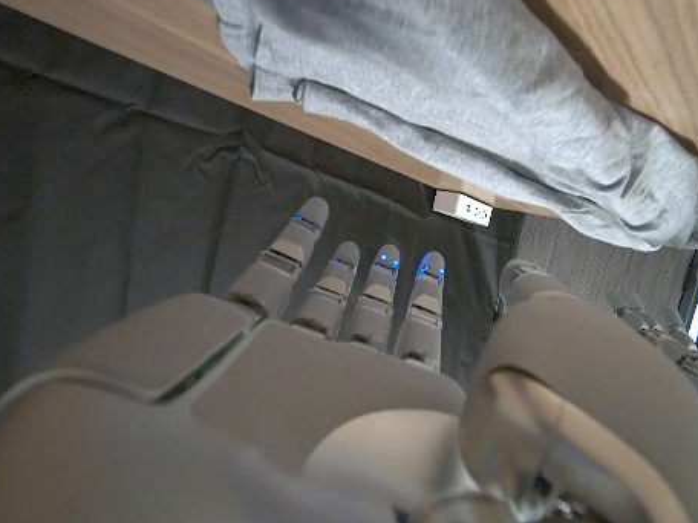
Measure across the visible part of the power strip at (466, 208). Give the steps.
Actual span ≈ 14.2 cm
Edges: (434, 198), (490, 216)
Span in the image = √((490 − 434)² + (216 − 198)²) = 59 px
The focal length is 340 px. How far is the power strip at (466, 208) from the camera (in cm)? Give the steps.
Distance from the camera = focal length × actual span ÷ span in the image = 340 × 14.2 ÷ 59 = 81.8 cm
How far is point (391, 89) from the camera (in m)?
0.241
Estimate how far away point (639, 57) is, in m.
0.163
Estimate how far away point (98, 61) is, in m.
0.375
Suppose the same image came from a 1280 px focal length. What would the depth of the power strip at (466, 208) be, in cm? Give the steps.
Distance from the camera = focal length × actual span ÷ span in the image = 1280 × 14.2 ÷ 59 = 308.1 cm
